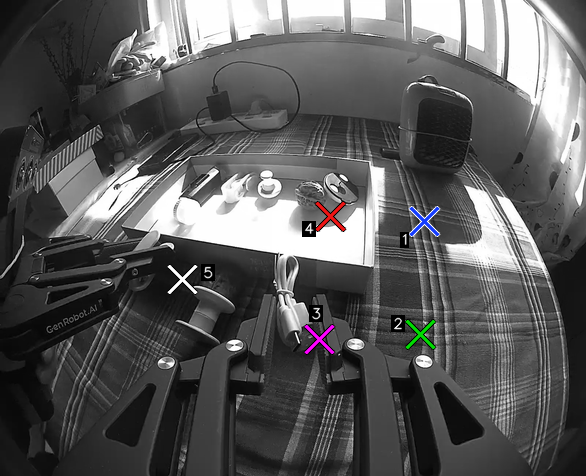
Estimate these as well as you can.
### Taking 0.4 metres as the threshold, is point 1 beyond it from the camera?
Nope

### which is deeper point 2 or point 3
point 2

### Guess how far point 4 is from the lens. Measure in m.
0.222

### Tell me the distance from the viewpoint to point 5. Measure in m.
0.186

